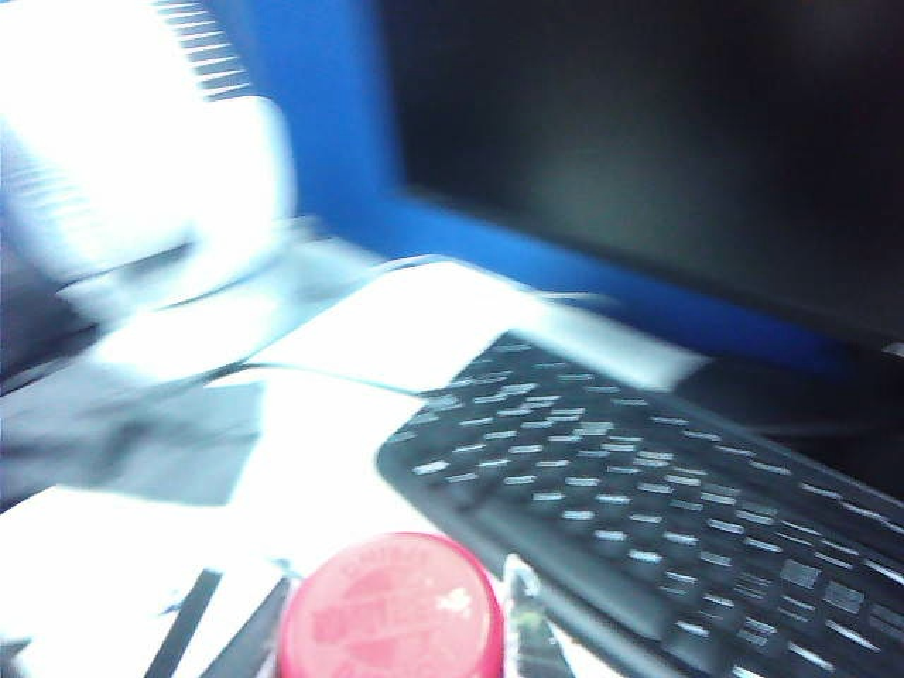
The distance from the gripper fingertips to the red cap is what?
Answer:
0.2 in
